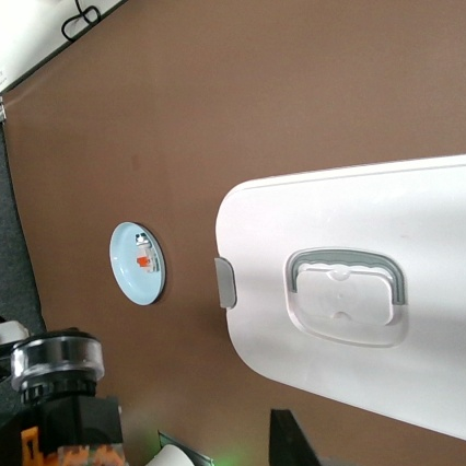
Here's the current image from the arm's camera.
**If you want to line up with the switch at x=71, y=432, is it a left or a right move?**
left

**Q: fingertip offset to the box at x=459, y=219 in gripper frame?**
right by 230 millimeters / up by 76 millimeters / forward by 167 millimeters

